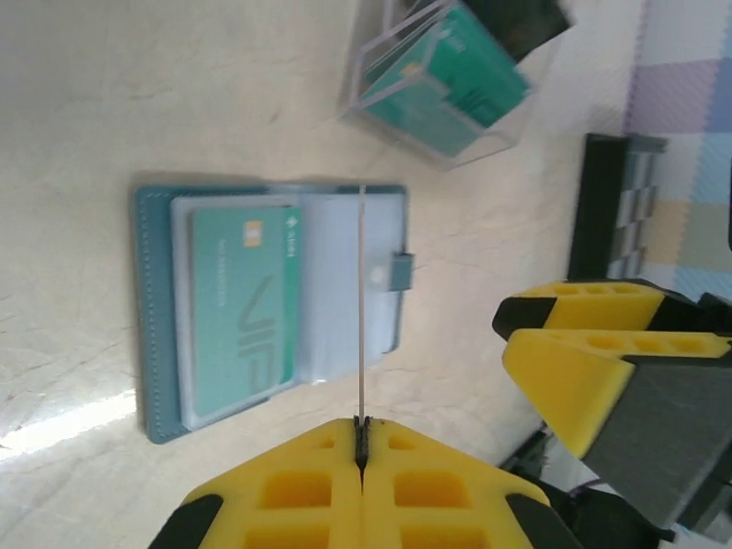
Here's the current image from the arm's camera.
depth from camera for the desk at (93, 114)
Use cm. 14.7 cm, roughly.
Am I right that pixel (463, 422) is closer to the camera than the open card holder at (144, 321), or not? No.
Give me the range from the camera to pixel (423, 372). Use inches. Maybe 13.0 in.
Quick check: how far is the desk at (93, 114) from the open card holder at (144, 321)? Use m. Roughly 0.073 m in a straight line.
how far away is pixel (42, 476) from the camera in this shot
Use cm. It's roughly 15.8 cm from the lens.
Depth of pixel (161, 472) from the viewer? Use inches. 7.5 in or so.
